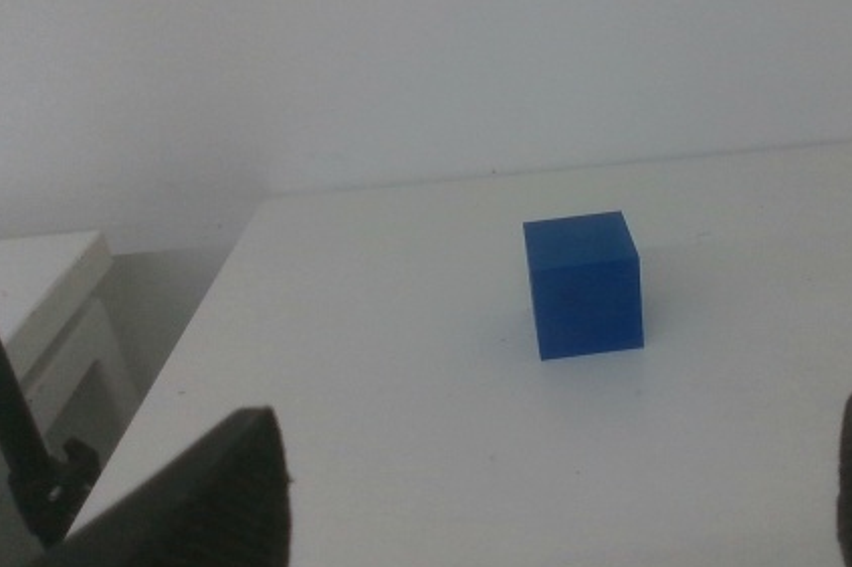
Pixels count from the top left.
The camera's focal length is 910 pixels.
(1) If the end effector travels 9 in straight along where it's pointed, does it stop short of the blue cube?
Solution: Yep.
(2) What left-right shift would put the TCP in line with the blue cube? Reply in plain English.
Solution: That's 0.7 in right.
